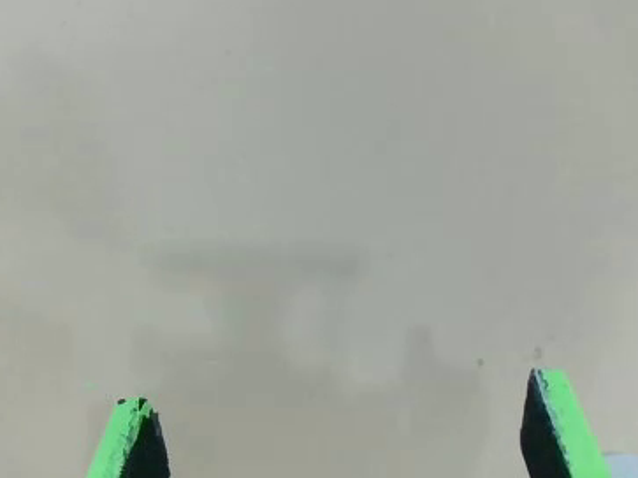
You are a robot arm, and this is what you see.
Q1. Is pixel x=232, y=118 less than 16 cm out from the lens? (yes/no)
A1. no

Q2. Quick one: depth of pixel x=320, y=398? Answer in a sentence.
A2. The depth at pixel x=320, y=398 is 25.4 cm.

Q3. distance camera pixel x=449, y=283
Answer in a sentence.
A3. The z-distance from the camera to pixel x=449, y=283 is 26.6 cm.

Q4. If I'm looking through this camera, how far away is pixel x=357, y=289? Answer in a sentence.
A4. The z-distance from the camera to pixel x=357, y=289 is 26.0 cm.

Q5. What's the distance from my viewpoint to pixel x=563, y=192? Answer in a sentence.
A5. Pixel x=563, y=192 appears at a camera distance of 27.8 cm.

